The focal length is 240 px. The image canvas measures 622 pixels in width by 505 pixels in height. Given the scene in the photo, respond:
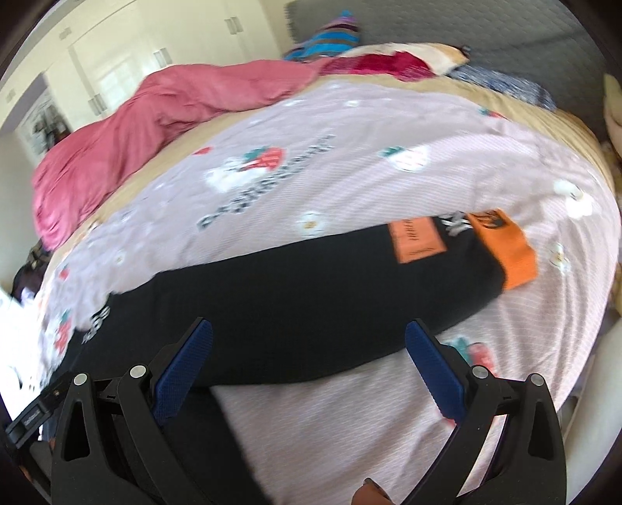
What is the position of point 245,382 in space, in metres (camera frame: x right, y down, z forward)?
(-0.048, 0.097, 0.158)

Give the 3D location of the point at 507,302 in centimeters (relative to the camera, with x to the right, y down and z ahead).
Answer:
(15.0, 3.5, 13.1)

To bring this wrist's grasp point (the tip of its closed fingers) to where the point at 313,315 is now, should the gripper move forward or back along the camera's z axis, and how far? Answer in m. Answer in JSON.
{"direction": "forward", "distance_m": 0.052}

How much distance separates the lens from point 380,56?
0.686 m

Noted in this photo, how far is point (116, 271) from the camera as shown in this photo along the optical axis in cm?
32.7

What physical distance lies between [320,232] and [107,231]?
0.583 metres

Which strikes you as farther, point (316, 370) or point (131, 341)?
point (131, 341)

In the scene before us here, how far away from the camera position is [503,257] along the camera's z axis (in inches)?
5.49

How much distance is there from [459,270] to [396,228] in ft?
0.247

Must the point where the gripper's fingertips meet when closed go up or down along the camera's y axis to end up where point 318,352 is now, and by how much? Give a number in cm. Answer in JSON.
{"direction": "down", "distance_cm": 3.2}

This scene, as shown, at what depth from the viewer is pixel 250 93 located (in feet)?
2.349

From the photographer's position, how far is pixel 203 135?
0.730 metres

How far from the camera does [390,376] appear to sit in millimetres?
132

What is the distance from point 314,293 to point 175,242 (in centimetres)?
24.0

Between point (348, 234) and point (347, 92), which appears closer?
point (348, 234)

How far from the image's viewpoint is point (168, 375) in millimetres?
65

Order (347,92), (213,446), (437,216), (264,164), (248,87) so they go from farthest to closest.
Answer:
1. (248,87)
2. (347,92)
3. (264,164)
4. (437,216)
5. (213,446)

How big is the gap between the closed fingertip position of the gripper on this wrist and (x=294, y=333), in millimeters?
53

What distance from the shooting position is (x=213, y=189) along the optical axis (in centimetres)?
37.5

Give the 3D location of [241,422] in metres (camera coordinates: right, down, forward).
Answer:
(-0.049, 0.123, 0.139)

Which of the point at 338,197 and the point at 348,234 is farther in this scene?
the point at 338,197

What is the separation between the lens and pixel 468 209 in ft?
0.642

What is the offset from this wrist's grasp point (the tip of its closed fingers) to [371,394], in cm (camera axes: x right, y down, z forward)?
(3.8, 5.1, -0.1)

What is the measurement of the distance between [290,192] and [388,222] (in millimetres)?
132

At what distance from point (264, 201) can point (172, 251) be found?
0.152 metres

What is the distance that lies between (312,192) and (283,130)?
27.1cm

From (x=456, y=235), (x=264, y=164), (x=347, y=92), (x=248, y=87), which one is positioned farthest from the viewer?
(x=248, y=87)
